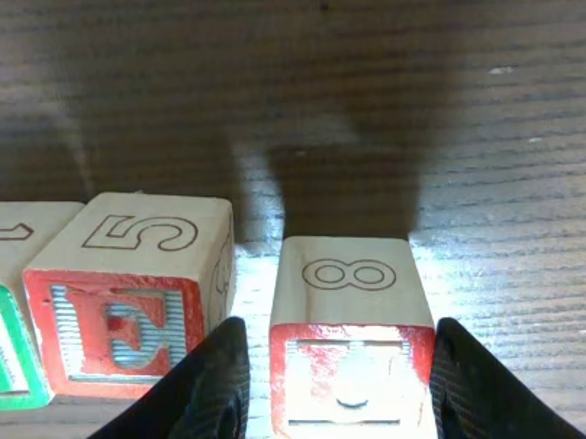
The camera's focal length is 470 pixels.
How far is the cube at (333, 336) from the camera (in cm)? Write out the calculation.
True size ≈ 2.9 cm
Opposite edges: (270, 336), (434, 336)
Size in pixels = 434 − 270 = 164 px
Distance = focal length × true size / size in pixels = 470 × 2.9 / 164 = 8.3 cm
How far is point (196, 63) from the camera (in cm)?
9.3
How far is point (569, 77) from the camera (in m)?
0.096
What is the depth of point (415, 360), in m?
0.083
